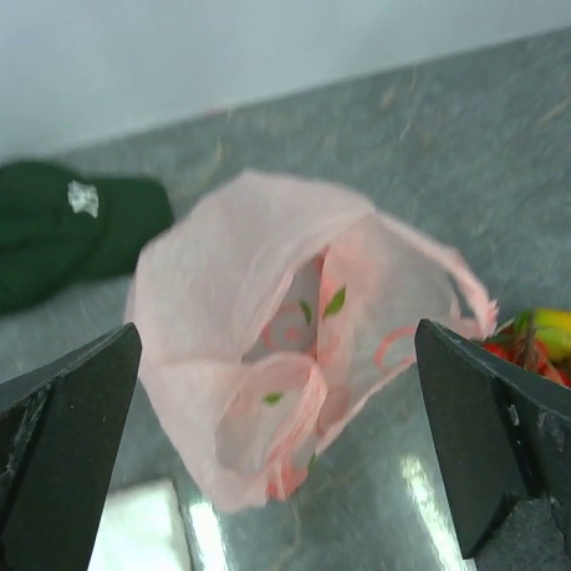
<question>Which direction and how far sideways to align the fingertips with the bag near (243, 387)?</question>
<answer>It comes to 1.2in to the left.</answer>
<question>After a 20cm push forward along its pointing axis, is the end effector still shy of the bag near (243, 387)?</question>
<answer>No</answer>
